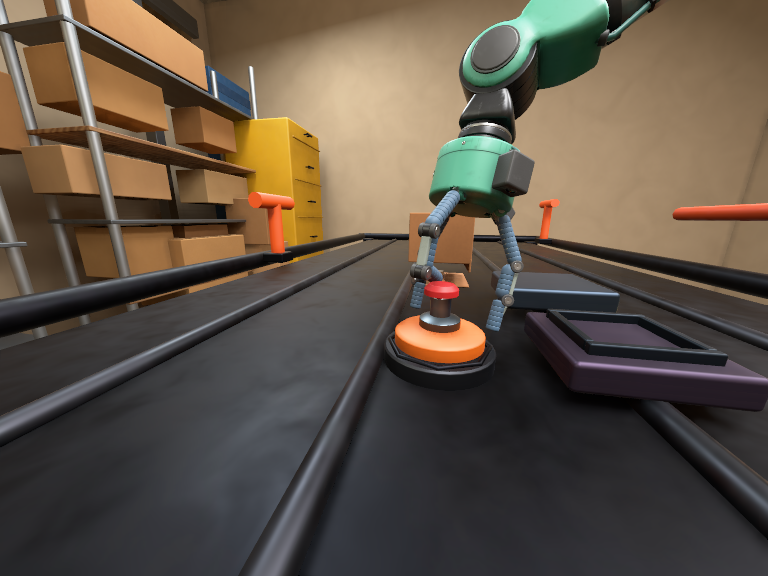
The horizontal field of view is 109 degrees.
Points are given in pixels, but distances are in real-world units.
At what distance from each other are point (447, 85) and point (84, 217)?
12.624 feet

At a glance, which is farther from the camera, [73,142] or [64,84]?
[73,142]

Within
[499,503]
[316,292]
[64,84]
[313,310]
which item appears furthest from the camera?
[64,84]

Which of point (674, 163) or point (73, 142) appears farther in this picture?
point (674, 163)

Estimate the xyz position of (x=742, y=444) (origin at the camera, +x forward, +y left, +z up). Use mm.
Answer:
(191, -251, -109)

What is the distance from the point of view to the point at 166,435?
0.196 meters

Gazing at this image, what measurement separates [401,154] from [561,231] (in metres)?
2.165

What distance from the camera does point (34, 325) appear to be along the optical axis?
381 mm

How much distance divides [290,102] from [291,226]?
72.86 inches

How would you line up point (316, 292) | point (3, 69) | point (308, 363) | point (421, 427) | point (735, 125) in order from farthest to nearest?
point (735, 125) > point (3, 69) > point (316, 292) > point (308, 363) > point (421, 427)

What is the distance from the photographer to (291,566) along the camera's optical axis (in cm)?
11.5

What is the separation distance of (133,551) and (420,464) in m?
0.148

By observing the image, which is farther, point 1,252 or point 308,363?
point 1,252

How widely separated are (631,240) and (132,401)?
4322 mm

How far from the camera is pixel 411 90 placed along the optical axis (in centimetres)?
323.7

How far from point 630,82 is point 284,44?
392.9 cm

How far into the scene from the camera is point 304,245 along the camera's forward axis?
3.788 feet

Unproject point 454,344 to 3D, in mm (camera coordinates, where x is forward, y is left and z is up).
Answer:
(259, -67, -54)

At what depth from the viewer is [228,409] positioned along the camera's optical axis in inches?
8.77

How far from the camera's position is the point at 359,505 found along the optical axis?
149 mm

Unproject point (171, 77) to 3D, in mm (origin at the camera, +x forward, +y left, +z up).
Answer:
(1931, 1501, 1487)

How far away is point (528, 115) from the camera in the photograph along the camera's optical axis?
10.101ft

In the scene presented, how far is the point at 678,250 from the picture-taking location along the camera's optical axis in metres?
3.117
